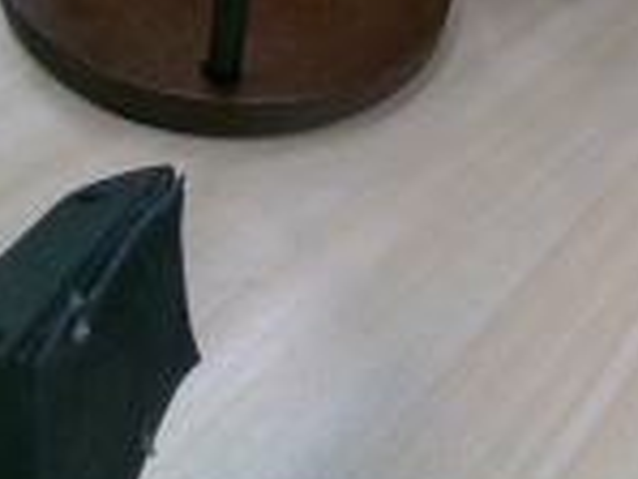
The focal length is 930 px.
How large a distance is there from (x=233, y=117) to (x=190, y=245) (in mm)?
29

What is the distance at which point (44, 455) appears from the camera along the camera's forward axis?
0.071 metres

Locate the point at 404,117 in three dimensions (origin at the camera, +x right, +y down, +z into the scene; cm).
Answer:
(2.0, -2.8, 20.7)

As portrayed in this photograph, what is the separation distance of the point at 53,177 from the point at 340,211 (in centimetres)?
5.6

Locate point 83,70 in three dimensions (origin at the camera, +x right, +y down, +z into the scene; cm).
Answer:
(-4.7, -3.5, 19.1)

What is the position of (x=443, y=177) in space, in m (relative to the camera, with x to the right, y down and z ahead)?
(0.027, -0.013, 0.197)

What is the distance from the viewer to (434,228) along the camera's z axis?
189 millimetres

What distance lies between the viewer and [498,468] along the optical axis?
160 mm

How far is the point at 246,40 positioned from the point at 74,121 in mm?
39

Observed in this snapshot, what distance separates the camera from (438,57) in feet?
0.721

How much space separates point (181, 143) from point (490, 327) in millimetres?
73

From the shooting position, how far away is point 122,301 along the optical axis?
0.085m

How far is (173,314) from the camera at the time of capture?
101 millimetres

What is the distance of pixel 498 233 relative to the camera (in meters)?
0.190

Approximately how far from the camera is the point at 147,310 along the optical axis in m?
0.092

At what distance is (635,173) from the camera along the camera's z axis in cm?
20.6

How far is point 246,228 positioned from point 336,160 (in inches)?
1.05

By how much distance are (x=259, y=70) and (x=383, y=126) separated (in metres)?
0.030
